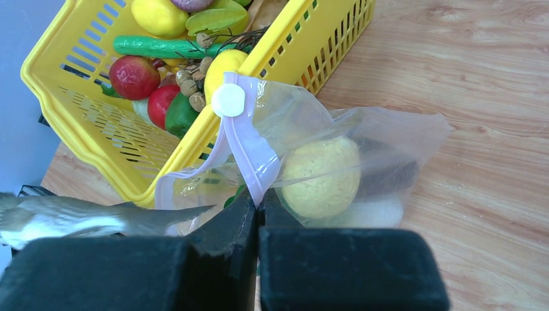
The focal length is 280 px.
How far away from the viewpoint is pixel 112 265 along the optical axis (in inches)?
1.24

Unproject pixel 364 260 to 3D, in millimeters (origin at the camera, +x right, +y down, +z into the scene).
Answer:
(11, 12, 32)

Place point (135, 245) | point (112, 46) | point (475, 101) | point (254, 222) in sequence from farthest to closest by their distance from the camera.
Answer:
point (112, 46)
point (475, 101)
point (254, 222)
point (135, 245)

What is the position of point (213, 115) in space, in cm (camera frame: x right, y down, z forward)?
(-5.3, -3.5, 25.2)

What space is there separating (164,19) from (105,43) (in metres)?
0.108

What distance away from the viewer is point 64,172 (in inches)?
25.95

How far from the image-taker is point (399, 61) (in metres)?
0.450

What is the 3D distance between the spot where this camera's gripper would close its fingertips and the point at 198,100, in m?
0.255

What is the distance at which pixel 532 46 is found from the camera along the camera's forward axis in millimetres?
391

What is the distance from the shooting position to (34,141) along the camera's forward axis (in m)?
0.685

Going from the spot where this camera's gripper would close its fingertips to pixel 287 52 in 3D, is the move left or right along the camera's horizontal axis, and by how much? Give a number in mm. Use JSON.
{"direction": "right", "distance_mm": 24}

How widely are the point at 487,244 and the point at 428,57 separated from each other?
0.282 metres

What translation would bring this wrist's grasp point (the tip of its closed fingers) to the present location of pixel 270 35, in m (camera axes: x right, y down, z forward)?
(0.005, -0.128, 0.110)

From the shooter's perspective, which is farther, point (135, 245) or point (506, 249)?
point (506, 249)

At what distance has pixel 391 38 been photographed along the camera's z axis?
465 mm

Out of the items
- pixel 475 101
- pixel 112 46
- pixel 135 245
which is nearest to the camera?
pixel 135 245

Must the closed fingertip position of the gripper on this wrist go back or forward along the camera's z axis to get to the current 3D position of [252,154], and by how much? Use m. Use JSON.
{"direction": "back", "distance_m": 0.022}

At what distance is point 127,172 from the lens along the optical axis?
287mm

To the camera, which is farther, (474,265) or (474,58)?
(474,58)

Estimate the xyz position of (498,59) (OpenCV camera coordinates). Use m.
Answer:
(0.331, -0.138, 0.402)

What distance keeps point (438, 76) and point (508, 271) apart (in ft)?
0.919

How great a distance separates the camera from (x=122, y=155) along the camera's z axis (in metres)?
0.315

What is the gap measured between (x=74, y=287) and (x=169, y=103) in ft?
1.419

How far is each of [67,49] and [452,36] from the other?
58.3cm

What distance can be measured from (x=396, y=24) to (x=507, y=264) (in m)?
0.388

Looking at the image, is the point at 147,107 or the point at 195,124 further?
the point at 147,107

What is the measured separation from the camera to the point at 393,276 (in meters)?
0.030
